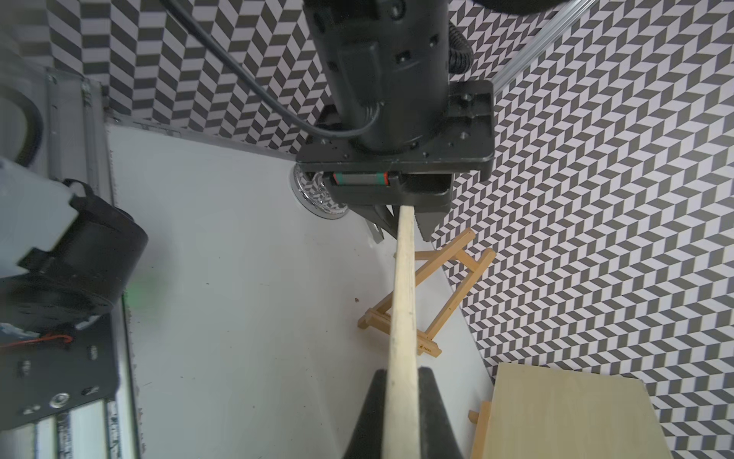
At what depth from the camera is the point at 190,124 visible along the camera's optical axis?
48.1cm

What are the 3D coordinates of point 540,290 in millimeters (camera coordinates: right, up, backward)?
(417, -130, -655)

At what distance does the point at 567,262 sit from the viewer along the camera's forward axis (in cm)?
61.7

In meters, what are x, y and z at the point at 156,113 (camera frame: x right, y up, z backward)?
(-0.373, 0.193, -0.435)

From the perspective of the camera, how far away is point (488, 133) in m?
0.131

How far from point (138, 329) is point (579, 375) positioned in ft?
2.679

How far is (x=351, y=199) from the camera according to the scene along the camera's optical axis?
0.163 meters

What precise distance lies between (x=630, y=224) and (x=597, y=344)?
0.259 m

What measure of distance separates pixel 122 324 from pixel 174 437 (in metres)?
0.136

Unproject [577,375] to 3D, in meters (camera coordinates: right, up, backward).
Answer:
(0.456, -0.295, -0.583)

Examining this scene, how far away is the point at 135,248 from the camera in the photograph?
0.825 ft

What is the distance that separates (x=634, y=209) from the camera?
0.538 metres

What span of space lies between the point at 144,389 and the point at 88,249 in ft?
0.553

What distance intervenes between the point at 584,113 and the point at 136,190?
89.2 cm

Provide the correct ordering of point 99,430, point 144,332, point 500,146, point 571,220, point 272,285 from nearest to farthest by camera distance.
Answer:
1. point 99,430
2. point 144,332
3. point 272,285
4. point 571,220
5. point 500,146

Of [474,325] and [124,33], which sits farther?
[474,325]

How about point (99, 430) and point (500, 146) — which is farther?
point (500, 146)

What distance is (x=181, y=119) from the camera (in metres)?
0.463

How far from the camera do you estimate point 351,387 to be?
46.9 cm

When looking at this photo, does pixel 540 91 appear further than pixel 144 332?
Yes

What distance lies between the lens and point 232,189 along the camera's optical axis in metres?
0.494

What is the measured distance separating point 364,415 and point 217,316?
1.264 ft

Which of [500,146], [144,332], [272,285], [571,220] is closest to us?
[144,332]
